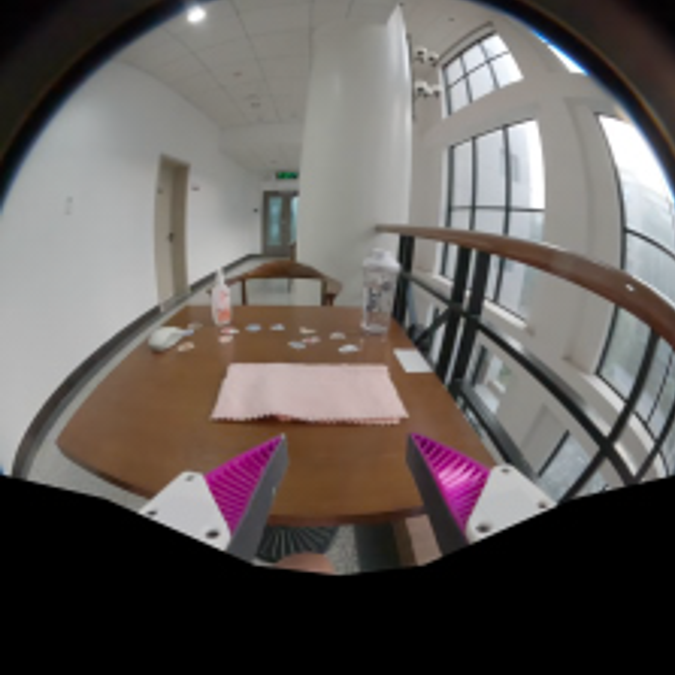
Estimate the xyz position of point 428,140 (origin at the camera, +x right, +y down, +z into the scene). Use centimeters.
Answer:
(227.2, -493.6, 495.4)

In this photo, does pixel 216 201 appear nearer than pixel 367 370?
No

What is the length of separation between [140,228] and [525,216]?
5418 mm

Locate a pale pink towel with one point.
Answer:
[310,388]

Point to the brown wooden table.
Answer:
(152, 422)

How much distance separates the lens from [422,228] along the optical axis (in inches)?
34.84

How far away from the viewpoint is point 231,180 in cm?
468.8

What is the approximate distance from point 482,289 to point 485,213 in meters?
5.012

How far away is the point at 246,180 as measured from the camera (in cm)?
555.6

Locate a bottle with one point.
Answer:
(376,301)

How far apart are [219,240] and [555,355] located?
594.6 cm

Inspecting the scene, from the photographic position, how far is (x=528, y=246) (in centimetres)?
35.0

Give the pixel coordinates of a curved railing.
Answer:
[561, 270]

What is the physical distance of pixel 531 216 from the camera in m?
3.042

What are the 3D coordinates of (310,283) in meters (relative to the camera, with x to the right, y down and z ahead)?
(-0.206, -0.412, 1.967)

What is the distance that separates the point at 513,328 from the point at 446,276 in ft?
7.530

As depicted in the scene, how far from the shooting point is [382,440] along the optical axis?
0.339 meters

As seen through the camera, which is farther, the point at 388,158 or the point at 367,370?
the point at 388,158

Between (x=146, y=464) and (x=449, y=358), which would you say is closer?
(x=146, y=464)

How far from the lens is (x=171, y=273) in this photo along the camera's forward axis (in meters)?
3.273

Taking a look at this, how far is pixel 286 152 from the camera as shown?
4.750 m
